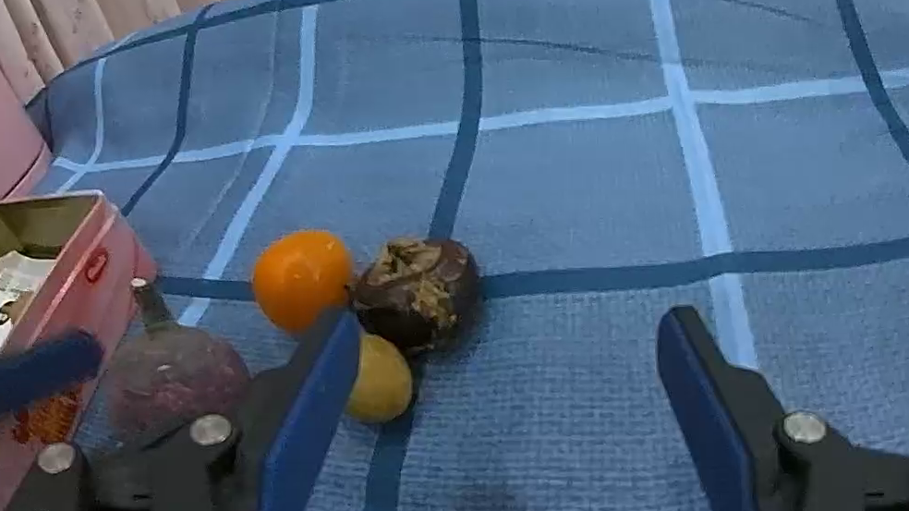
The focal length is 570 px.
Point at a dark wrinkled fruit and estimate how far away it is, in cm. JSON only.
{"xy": [417, 298], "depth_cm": 16.9}
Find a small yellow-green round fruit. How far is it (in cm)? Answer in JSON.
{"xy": [381, 394], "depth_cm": 15.2}
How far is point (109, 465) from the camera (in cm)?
6.5
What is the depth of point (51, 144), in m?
0.391
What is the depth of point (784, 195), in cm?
20.1
